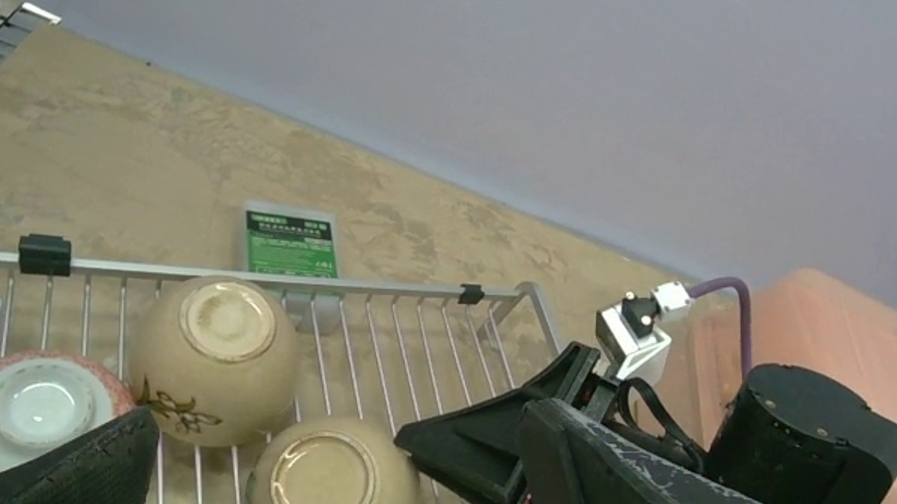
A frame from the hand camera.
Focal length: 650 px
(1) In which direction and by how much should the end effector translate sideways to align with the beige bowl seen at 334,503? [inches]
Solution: 0.7 inches to the left.
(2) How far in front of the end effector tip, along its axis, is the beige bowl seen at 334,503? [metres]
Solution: 0.081 metres.
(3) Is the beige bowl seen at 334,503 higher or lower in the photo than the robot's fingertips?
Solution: Lower.
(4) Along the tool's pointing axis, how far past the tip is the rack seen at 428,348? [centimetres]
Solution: 28.6 centimetres.
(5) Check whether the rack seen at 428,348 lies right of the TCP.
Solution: Yes.
